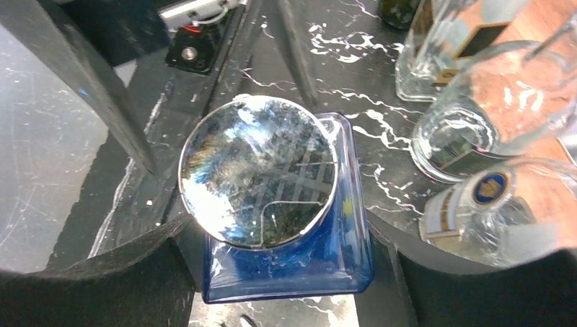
I'm trying to figure out if the spot at pixel column 411, row 136 or the spot at pixel column 168, row 294 is closer to the camera. Which? Answer: spot at pixel column 168, row 294
Need to know how much deeper the spot at pixel column 511, row 243 is than the spot at pixel column 161, row 313. Answer in inches. No need to be exact. Just the number. Answer: 5
Which one is more in the foreground, the silver cap at column 258, row 170 or the spot at pixel column 386, row 107? Answer: silver cap at column 258, row 170
Looking at this photo, what's the depth of the spot at pixel column 40, row 224? Answer in inches. No need to be exact. Just the number. Answer: 15
Give me the range from the camera to the spot at pixel column 128, row 42. Answer in inches. No need to be exact. Just the number. Answer: 7
Measure the straight-line distance from the spot at pixel column 40, row 224 to the silver cap at column 258, row 170. Answer in inches. No need to be exact. Just the number. Answer: 17
